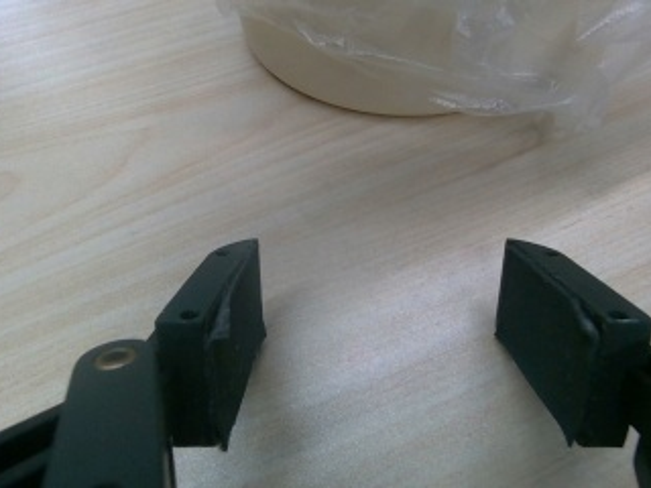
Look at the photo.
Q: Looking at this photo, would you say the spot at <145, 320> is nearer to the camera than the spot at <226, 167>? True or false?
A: true
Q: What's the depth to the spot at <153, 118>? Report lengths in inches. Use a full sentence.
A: Seen from the camera, the spot at <153, 118> lies at a depth of 6.3 inches.
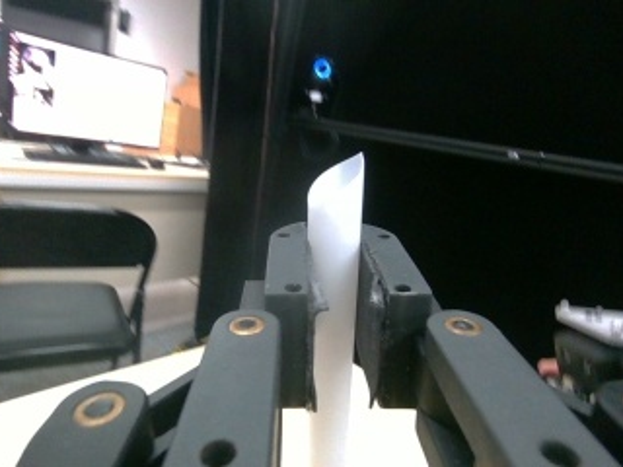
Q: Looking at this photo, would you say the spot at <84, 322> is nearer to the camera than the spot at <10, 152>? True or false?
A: true
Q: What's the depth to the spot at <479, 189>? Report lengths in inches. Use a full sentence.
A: Seen from the camera, the spot at <479, 189> lies at a depth of 48.3 inches.
